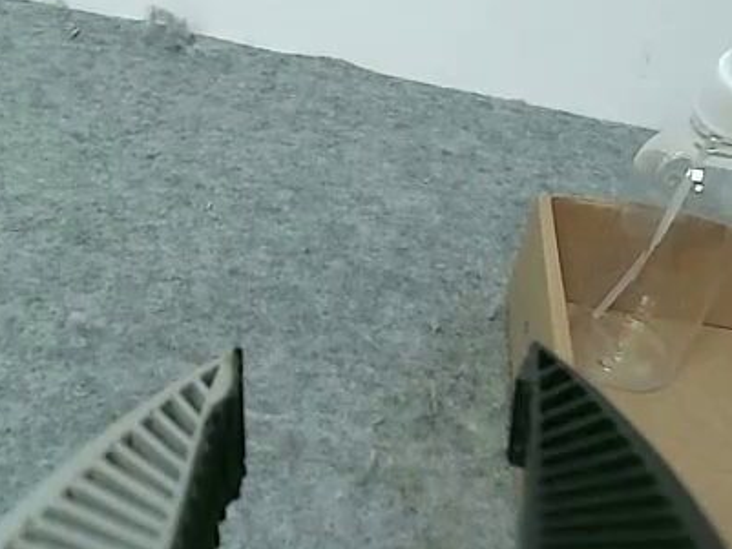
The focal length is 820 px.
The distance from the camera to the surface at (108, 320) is 27.1 cm.
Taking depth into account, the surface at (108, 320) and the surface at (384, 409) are 9.6 cm apart.
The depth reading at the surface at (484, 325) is 29.3 cm.
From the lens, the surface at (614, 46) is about 44.2 cm away.
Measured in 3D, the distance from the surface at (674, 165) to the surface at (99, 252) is 20.3 cm.
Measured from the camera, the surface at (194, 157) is 33.5 cm away.
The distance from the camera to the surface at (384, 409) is 25.9 cm.
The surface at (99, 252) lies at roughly 29.3 cm from the camera.
